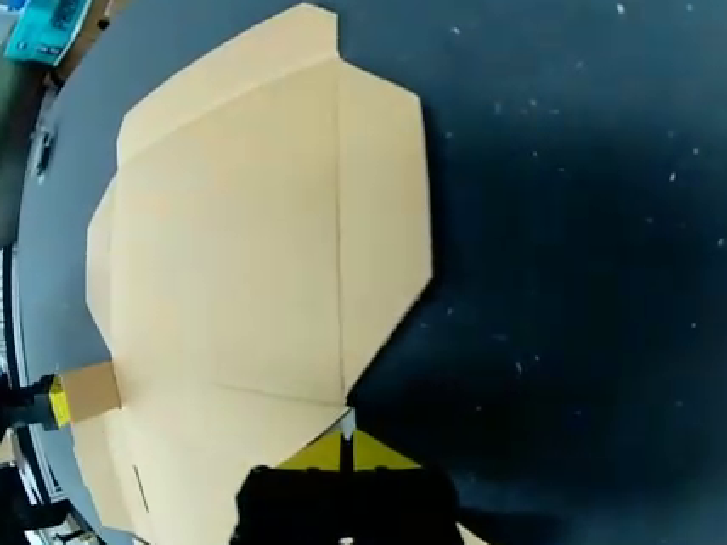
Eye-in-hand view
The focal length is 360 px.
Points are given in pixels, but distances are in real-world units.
**How far off is point 384,70 from point 549,106? A rough figure will do.**
about 6 cm

**In the actual world, point 185,257 is how far from point 524,489? A rough figure will do.**
about 18 cm

**I want to know how far point 197,262 is from the camera. A rough figure will do.**
about 16 cm

**I'm checking: point 495,491 further than 6 cm from the camera?**
yes

